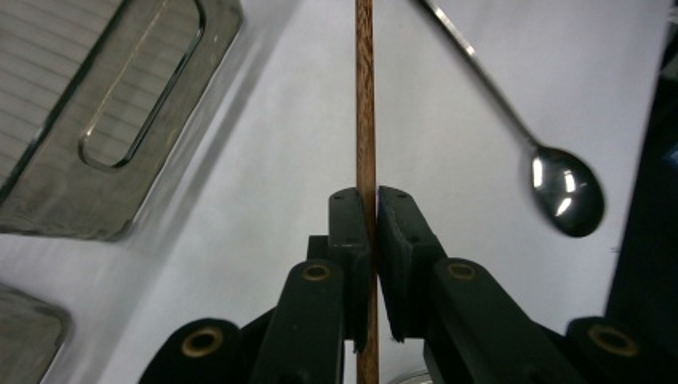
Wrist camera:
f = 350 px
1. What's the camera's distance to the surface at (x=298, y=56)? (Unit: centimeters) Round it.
Maybe 20 centimeters.
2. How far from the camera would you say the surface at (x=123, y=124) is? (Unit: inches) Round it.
Looks like 6 inches.
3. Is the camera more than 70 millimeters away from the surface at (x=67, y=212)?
Yes.
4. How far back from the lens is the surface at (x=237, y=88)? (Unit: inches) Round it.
8 inches, roughly.
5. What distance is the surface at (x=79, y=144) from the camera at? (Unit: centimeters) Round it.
Approximately 12 centimeters.
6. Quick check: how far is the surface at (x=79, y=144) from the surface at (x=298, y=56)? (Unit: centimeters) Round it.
Best guess: 12 centimeters.
